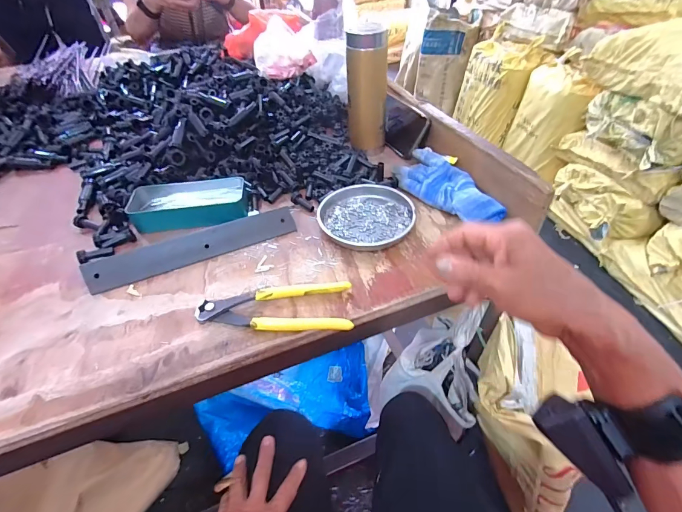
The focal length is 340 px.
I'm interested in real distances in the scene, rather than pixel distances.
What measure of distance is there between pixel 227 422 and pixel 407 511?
2.204ft

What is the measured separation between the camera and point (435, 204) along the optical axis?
48.9 centimetres

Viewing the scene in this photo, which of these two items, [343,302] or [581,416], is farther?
[343,302]

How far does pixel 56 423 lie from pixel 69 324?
11.5 cm

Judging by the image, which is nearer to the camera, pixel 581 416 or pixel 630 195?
pixel 581 416

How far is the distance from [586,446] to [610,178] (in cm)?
144.5

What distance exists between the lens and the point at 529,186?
41.0 cm

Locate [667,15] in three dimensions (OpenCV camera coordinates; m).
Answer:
(1.172, -0.863, 1.194)

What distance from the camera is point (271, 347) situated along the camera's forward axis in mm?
352

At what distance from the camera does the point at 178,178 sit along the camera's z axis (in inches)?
21.08

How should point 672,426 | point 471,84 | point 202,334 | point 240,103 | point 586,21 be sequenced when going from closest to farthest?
1. point 672,426
2. point 202,334
3. point 240,103
4. point 586,21
5. point 471,84

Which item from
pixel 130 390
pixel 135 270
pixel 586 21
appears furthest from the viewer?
pixel 586 21

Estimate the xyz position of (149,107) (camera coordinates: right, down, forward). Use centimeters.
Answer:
(-41.3, -32.0, 75.4)

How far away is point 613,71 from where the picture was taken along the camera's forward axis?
118.0 cm

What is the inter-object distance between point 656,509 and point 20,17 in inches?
91.60

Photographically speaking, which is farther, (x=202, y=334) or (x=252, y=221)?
(x=252, y=221)

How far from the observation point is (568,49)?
1.53 metres

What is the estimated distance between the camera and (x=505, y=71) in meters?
1.65

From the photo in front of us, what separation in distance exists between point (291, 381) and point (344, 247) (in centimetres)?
79.6

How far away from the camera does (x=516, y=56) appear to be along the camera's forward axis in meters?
1.62

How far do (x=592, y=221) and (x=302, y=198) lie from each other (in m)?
1.46

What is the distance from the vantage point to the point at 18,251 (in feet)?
1.54

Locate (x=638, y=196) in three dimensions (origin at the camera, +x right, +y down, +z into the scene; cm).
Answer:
(110.9, -21.9, 123.8)
